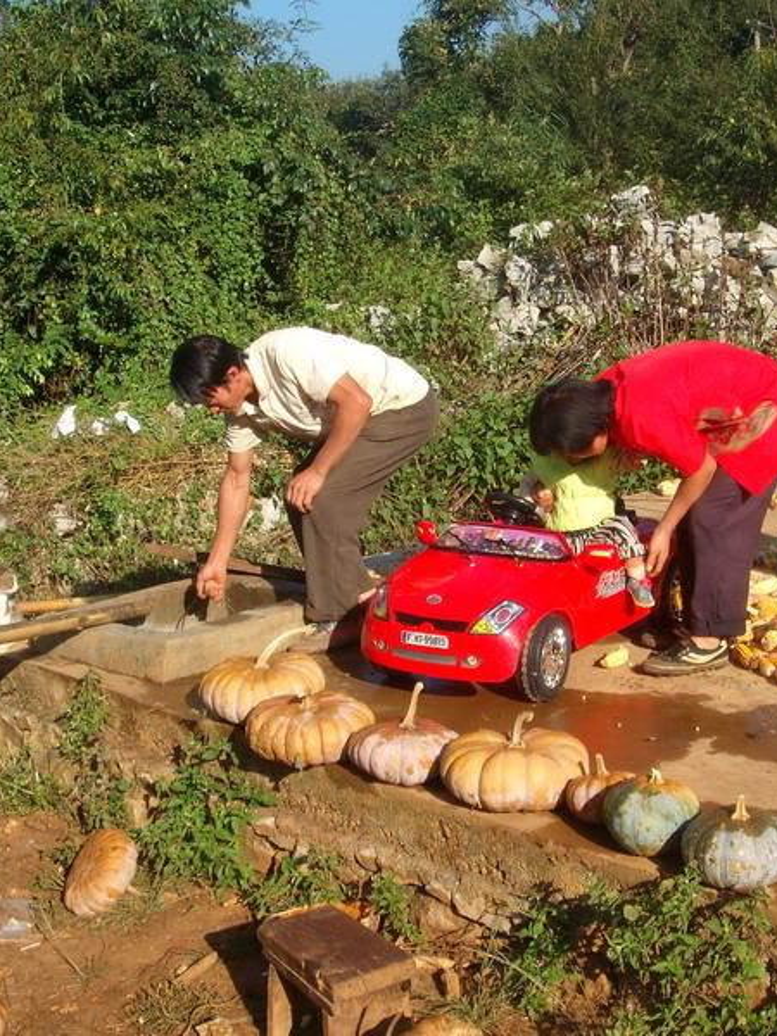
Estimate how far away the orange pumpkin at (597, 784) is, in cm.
423.8
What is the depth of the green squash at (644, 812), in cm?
395.9
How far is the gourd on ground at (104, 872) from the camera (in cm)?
508.6
